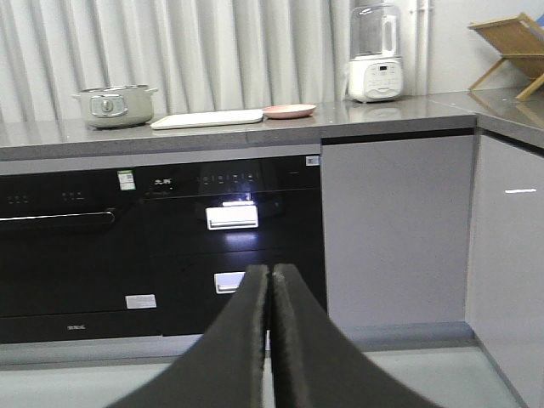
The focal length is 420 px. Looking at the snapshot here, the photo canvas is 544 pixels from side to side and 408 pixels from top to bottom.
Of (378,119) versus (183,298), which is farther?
(183,298)

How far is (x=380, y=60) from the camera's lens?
1613mm

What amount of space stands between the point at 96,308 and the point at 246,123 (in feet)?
2.711

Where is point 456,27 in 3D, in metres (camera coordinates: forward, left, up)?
(1.757, -0.768, 0.680)

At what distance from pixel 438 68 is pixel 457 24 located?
0.185 m

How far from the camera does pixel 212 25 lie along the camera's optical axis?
178.7cm

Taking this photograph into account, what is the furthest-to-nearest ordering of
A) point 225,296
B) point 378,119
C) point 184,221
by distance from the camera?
1. point 225,296
2. point 184,221
3. point 378,119

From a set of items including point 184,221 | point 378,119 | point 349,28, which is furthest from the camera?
point 349,28

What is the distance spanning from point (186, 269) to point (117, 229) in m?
0.261

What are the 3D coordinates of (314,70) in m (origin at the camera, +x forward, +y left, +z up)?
(1.838, -0.193, 0.530)

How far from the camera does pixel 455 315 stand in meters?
1.478

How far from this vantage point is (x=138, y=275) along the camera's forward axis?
1.439 m

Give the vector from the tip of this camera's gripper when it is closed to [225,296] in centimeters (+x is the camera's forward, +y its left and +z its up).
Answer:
(134.5, 15.6, -33.4)

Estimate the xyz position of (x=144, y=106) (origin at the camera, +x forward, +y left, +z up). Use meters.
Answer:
(1.516, 0.453, 0.305)

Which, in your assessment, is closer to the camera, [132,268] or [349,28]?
[132,268]

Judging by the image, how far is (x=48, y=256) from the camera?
140.9 centimetres

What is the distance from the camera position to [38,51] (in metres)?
1.840

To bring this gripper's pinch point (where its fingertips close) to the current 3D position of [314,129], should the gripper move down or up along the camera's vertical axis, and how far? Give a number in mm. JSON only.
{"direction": "up", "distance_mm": 216}

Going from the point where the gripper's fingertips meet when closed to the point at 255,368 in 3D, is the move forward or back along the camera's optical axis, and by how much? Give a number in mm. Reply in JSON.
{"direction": "back", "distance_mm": 51}

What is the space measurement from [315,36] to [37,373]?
169.4 centimetres

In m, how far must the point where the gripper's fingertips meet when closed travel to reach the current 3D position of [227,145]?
1.189

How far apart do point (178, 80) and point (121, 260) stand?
33.01 inches

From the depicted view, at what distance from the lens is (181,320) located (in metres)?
1.497

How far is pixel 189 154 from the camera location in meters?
1.303

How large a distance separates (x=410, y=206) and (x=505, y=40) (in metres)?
0.784

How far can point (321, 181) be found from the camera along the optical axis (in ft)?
4.352

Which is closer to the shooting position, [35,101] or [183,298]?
[183,298]
